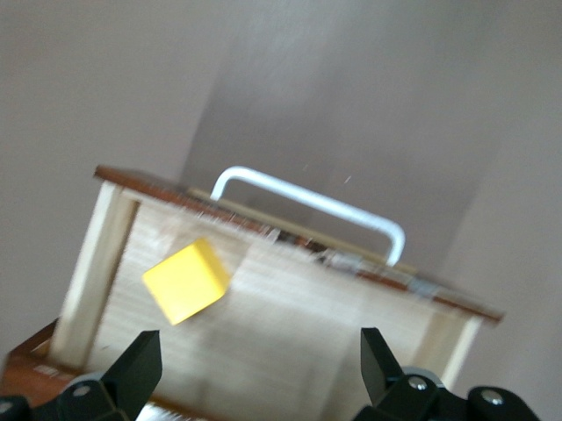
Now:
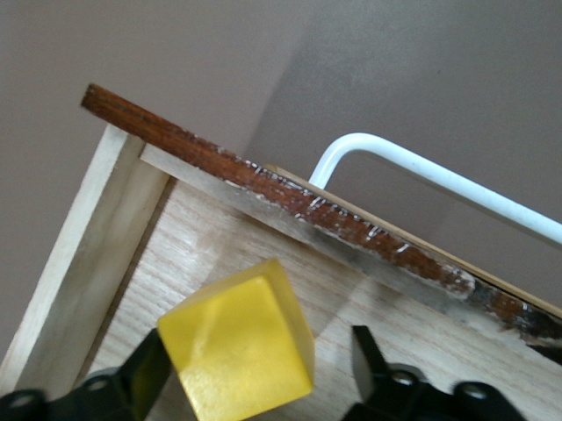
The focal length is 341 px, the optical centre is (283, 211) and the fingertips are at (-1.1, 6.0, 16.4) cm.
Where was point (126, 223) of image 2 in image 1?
[117, 227]
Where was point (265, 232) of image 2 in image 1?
[194, 224]
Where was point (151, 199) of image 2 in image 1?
[128, 212]
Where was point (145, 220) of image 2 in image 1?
[125, 224]
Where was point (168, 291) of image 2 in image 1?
[145, 263]
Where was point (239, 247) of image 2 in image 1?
[183, 233]
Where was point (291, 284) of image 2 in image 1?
[213, 250]
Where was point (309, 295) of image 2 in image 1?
[225, 255]
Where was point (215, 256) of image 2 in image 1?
[170, 239]
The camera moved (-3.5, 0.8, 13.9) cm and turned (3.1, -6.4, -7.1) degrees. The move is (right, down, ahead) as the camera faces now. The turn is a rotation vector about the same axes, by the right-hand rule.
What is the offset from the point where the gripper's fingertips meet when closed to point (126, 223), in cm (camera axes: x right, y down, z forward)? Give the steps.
In image 1: (117, 227)
Lens distortion: small
Corrected for the turn = (117, 227) rotated by (-3.1, 6.4, 7.1) degrees = (160, 227)
Shift in x = 160 - 126 = 34 px
Pixels from centre = 160 - 283 = -123 px
Depth = (focal length * move right - pixels from centre * move ahead) / shift = (341 * (-3.5) - (-123) * 13.9) / 34 = (-1193.5 - (-1709.7)) / 34 = 516.2 / 34 = 15.2 cm
Right of the camera = (x - centre x) * depth / focal length = (126 - 283) * 15.2 / 341 = -7.0 cm
Down from the camera = (y - centre y) * depth / focal length = (223 - 211) * 15.2 / 341 = 0.5 cm
From the fingertips = (right, down, depth) - fingertips = (-7.0, 0.5, 15.2) - (-1.1, 6.0, 16.4) = (-5.9, -5.5, -1.2) cm
Between the fingers? no
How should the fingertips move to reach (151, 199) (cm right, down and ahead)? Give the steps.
In image 1: (128, 212)
Lens distortion: small
Corrected for the turn = (128, 212) rotated by (-3.1, 6.4, 7.1) degrees = (172, 214)
Shift in x = 172 - 151 = 21 px
Pixels from centre = 172 - 283 = -111 px
Depth = (focal length * move right - pixels from centre * move ahead) / shift = (341 * (-3.5) - (-111) * 13.9) / 21 = (-1193.5 - (-1542.9)) / 21 = 349.4 / 21 = 16.6 cm
Right of the camera = (x - centre x) * depth / focal length = (151 - 283) * 16.6 / 341 = -6.4 cm
Down from the camera = (y - centre y) * depth / focal length = (199 - 211) * 16.6 / 341 = -0.6 cm
From the fingertips = (right, down, depth) - fingertips = (-6.4, -0.6, 16.6) - (-1.1, 6.0, 16.4) = (-5.3, -6.6, 0.2) cm
Between the fingers? no
